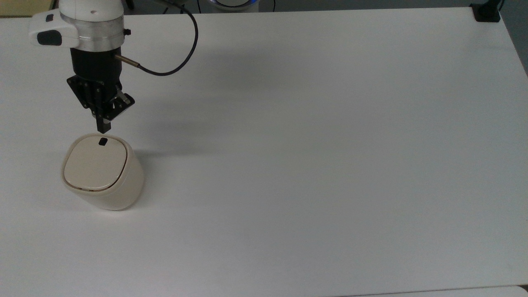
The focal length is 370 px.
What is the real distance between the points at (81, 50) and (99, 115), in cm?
12.9
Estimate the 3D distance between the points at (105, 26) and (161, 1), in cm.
10.2
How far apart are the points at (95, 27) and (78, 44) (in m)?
0.040
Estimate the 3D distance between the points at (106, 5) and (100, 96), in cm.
15.8
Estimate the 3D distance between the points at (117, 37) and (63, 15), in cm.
7.4
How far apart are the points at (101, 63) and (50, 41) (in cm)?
7.1
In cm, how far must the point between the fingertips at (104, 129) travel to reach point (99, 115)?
4.5
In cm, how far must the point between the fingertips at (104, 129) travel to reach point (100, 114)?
5.0
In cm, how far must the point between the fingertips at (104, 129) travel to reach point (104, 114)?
5.0
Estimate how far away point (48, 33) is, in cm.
51.4
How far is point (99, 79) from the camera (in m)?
0.579
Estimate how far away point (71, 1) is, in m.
0.497
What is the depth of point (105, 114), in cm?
65.0
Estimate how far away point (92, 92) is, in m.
0.625
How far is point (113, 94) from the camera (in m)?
0.610
